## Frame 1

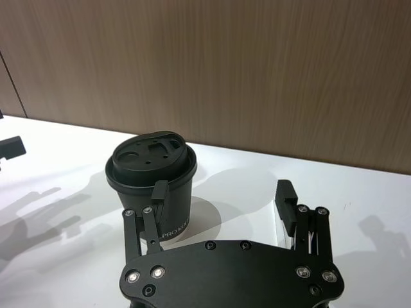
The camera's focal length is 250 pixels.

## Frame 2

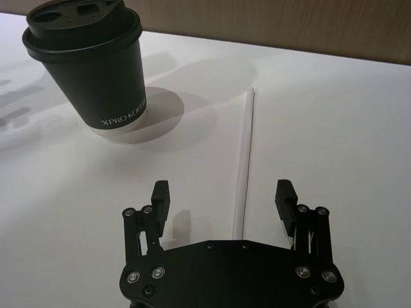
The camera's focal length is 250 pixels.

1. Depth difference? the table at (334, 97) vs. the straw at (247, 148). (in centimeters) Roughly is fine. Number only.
4
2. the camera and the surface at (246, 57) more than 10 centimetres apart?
yes
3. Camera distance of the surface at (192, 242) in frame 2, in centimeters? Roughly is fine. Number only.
18
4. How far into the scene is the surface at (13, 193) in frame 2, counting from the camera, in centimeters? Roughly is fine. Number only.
21
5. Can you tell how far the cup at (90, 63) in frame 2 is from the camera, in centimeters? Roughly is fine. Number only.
18
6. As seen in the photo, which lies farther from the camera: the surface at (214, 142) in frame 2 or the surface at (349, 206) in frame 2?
surface at (214, 142) in frame 2
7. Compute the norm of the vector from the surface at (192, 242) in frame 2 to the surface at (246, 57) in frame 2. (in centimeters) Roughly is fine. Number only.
26
